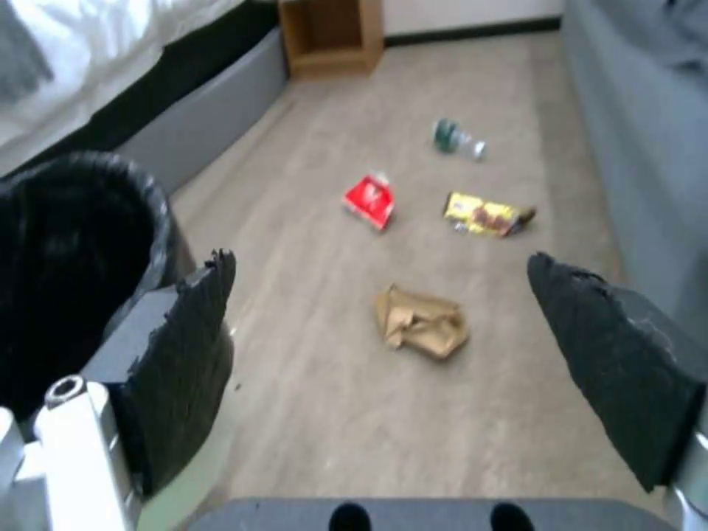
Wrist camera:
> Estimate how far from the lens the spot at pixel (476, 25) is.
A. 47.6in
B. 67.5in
B
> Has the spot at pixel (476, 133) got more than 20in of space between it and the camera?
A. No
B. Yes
B
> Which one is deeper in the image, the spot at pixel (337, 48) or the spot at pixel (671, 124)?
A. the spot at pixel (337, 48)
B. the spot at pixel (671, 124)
A
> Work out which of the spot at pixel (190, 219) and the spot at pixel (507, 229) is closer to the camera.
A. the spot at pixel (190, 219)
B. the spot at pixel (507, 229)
B
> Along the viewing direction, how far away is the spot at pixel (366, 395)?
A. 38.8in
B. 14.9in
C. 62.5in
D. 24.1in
D
